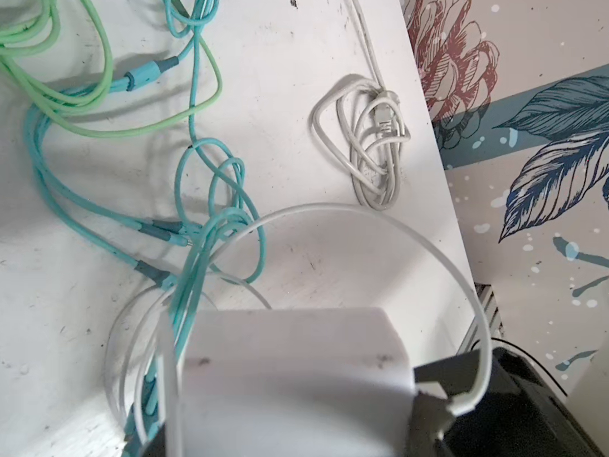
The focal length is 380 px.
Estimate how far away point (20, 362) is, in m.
0.178
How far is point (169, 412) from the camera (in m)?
0.078
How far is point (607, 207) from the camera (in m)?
0.559
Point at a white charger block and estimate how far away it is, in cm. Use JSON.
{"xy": [296, 385], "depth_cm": 7.9}
